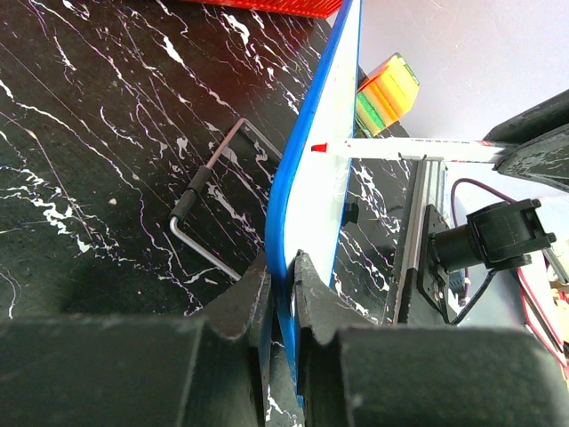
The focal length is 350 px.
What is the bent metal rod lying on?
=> The bent metal rod is lying on the dark marbled surface.
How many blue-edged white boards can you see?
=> Just one.
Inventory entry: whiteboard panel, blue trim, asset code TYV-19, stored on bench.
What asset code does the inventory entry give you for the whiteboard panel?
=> TYV-19
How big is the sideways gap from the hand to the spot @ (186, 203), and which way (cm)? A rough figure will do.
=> 8 cm left
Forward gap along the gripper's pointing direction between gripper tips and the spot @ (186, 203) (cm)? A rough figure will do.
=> 10 cm
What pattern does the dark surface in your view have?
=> It has a marble-like pattern of irregular white veins.
